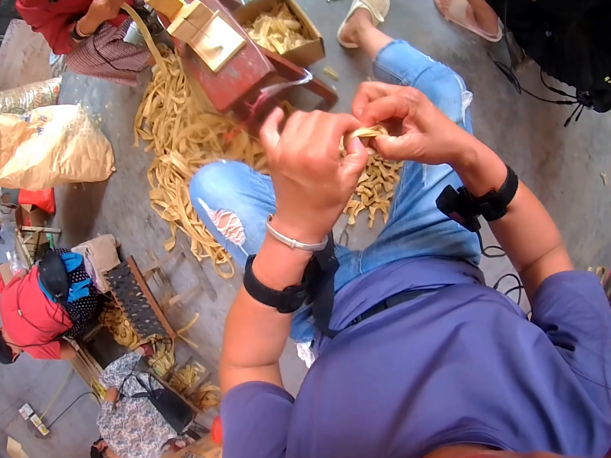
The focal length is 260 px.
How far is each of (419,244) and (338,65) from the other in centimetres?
62.6

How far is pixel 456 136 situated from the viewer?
20.8cm

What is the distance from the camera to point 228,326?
0.28 metres

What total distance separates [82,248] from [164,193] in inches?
23.26

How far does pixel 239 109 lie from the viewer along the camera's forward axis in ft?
1.81

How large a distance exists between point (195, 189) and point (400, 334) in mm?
354

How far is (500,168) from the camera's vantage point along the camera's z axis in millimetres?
214

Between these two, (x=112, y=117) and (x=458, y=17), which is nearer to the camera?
(x=458, y=17)

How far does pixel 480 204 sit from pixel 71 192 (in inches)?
80.58

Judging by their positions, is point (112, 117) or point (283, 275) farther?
point (112, 117)

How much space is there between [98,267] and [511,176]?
4.638 ft

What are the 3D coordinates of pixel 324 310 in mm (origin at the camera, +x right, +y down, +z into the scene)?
(28, 122, 376)

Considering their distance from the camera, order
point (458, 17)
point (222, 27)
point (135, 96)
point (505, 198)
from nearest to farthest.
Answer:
point (505, 198) → point (222, 27) → point (458, 17) → point (135, 96)

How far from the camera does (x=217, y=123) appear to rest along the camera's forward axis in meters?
0.73

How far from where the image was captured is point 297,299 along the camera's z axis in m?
0.26

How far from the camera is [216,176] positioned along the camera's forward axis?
1.244 feet

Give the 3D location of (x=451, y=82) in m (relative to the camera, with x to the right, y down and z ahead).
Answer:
(0.255, -0.252, 0.346)

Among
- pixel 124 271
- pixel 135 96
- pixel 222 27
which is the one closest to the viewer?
pixel 222 27

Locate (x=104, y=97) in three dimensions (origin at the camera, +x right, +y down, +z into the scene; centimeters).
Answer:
(-114.2, -72.1, 100.1)

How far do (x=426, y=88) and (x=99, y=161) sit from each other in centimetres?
135.8

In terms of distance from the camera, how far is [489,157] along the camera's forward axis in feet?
0.70

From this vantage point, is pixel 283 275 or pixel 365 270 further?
pixel 365 270

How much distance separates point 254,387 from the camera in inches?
9.57
